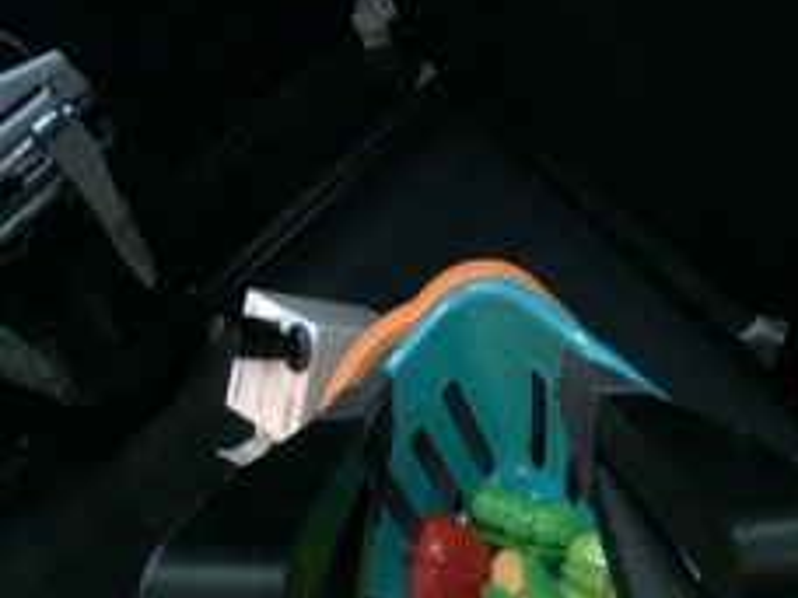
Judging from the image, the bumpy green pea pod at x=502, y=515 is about 2.8 inches long.
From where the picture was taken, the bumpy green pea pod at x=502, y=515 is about 14.9 inches away.
